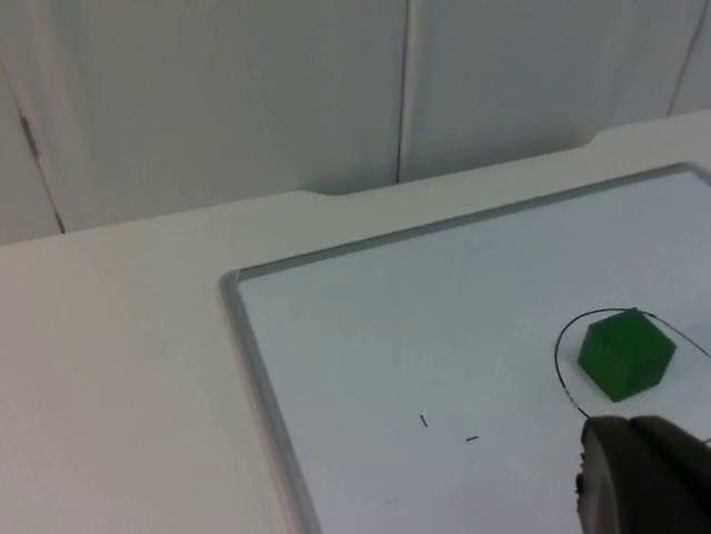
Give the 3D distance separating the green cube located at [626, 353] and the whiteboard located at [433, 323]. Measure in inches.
7 in

